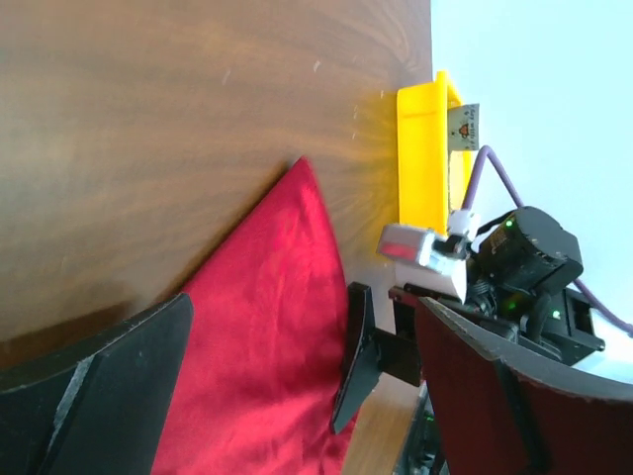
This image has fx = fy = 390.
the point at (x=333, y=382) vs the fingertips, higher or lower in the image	lower
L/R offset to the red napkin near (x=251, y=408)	left by 3.2 cm
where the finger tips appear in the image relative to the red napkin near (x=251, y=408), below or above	above
